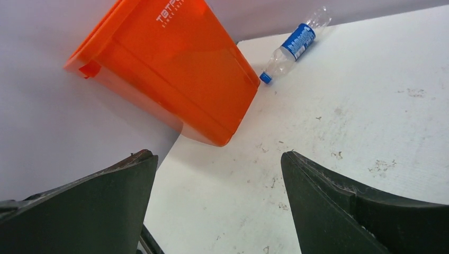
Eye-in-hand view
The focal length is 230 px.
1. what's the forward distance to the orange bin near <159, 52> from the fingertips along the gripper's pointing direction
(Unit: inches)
12.2 inches from the fingertips.
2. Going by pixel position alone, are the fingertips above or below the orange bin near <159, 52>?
In the photo, the fingertips are below the orange bin near <159, 52>.
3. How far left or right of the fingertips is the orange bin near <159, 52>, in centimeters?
Roughly 11.8 centimeters to the left.
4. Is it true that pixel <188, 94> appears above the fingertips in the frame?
Yes.
